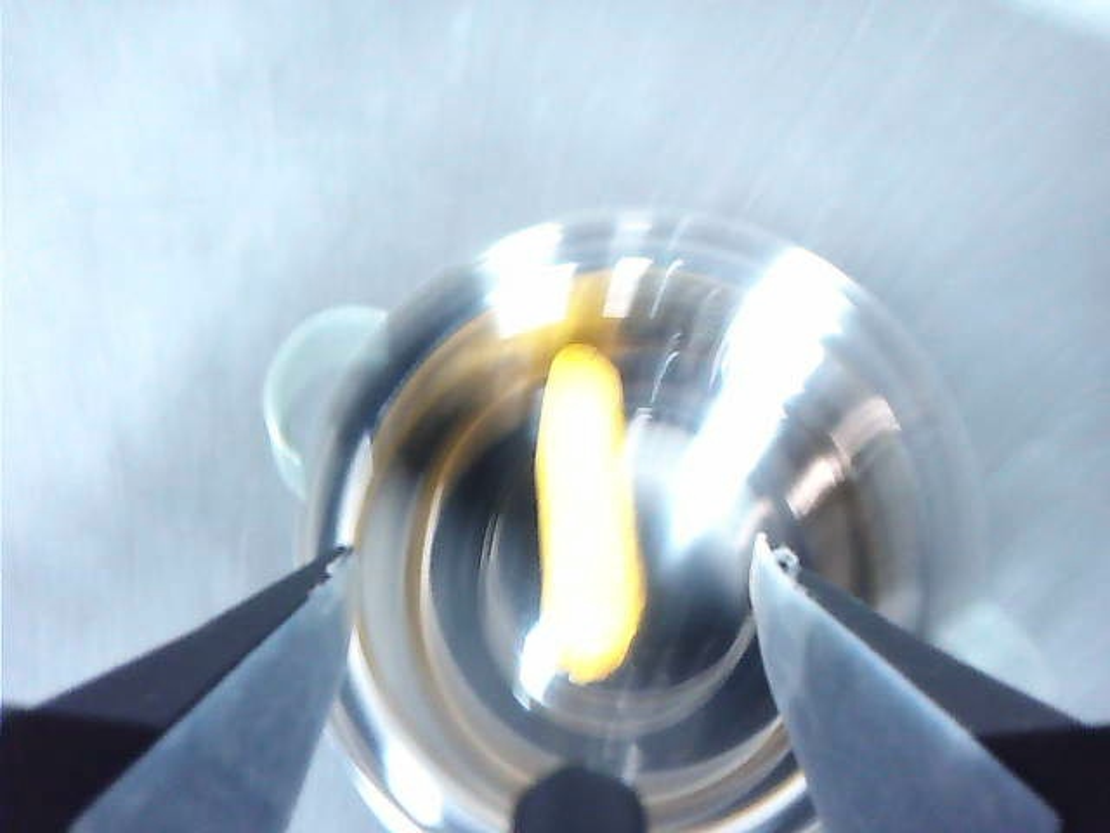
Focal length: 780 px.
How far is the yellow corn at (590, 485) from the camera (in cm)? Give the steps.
Actual span ≈ 14.4 cm
Endpoints: (582, 684), (597, 351)
Apparent span = √((597 − 582)² + (684 − 351)²) = 333 px
Depth = focal length × actual span / apparent span = 780 × 14.4 / 333 = 33.7 cm
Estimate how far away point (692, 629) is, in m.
0.362
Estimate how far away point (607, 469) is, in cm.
33.3
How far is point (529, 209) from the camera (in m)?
0.468
